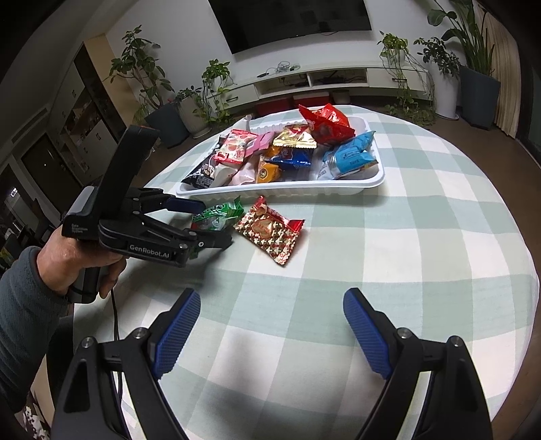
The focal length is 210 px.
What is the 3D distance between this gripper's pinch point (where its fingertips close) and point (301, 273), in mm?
48

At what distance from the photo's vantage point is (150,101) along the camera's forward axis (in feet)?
5.901

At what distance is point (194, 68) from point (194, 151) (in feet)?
6.623

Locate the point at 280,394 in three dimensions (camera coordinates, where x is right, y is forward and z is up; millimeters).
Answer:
(6, 112, -110)

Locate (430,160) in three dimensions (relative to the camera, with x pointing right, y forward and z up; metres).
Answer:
(0.221, 0.210, 0.104)

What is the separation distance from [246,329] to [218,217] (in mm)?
129

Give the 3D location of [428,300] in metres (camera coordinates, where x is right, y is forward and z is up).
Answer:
(0.119, 0.118, -0.050)

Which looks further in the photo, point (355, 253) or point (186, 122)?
point (186, 122)

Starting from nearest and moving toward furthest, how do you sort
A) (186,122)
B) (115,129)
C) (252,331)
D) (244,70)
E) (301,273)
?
(252,331) → (301,273) → (244,70) → (186,122) → (115,129)

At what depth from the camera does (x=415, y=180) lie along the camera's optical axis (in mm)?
197

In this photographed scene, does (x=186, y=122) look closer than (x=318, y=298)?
No

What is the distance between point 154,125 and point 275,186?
8.232 feet

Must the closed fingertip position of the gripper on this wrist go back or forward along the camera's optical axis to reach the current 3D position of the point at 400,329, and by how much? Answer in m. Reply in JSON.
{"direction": "back", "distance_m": 0.059}

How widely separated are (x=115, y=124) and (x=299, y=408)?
3473 millimetres

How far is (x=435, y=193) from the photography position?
17.5 cm

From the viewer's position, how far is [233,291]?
0.179m

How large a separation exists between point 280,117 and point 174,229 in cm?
40.2

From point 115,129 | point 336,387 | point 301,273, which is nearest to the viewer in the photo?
point 336,387

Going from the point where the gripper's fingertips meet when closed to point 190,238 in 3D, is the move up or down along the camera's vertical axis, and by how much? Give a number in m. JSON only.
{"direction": "up", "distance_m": 0.033}

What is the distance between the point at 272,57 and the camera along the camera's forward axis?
1.441 m

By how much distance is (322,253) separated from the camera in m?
0.177

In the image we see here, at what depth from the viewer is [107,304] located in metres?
0.214

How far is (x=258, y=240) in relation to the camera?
0.198 meters

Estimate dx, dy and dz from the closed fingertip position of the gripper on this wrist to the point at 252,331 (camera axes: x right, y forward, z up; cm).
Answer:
(-1.6, 2.1, -3.9)

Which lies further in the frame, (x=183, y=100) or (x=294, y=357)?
(x=183, y=100)

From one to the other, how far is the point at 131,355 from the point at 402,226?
0.215m

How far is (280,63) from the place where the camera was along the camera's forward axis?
4.862ft
